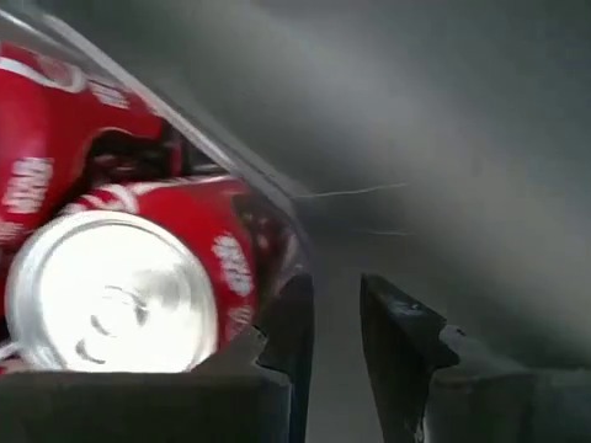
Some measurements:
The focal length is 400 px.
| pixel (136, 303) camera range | 10.5 centimetres |
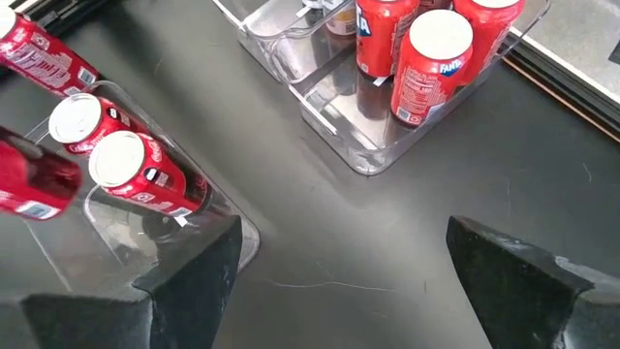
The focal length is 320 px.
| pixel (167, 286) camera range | 6.2 centimetres |
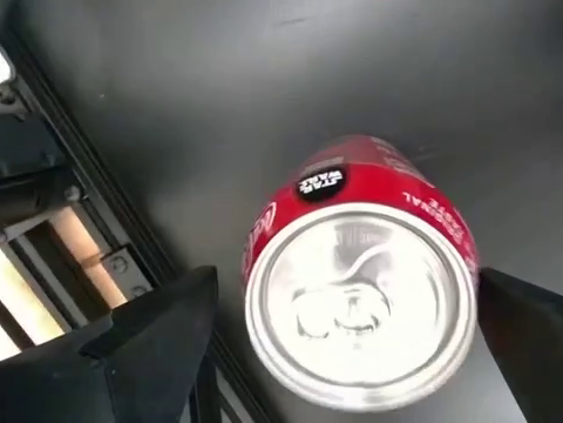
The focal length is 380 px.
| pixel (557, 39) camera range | 16.8 centimetres |
